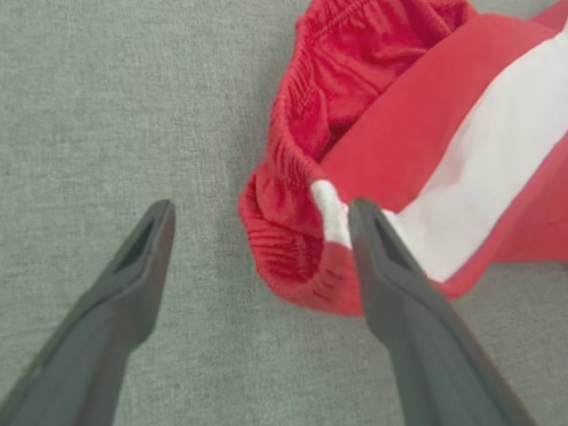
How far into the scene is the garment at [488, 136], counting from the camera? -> 16.5 centimeters
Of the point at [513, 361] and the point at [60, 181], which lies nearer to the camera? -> the point at [60, 181]
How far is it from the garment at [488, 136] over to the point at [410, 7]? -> 7.1 centimeters
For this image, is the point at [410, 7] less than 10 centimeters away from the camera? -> no
